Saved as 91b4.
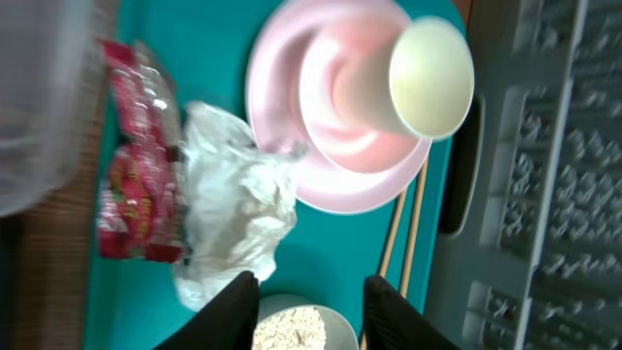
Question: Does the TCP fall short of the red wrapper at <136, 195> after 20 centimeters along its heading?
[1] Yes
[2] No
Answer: 2

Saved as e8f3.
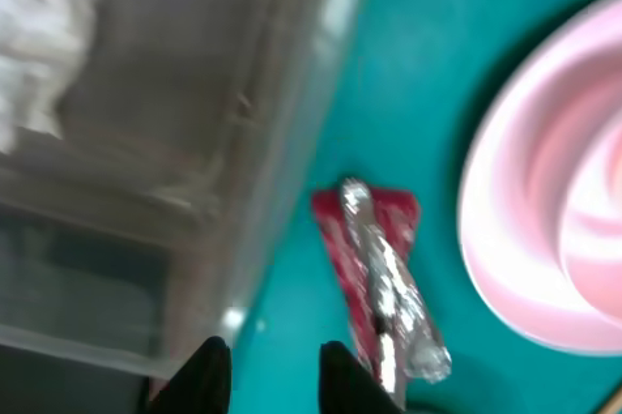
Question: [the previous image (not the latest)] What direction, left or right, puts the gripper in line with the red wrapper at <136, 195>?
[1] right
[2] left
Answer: 2

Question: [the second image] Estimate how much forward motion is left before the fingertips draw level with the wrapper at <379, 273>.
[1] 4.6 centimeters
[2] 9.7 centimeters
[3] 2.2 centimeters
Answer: 2

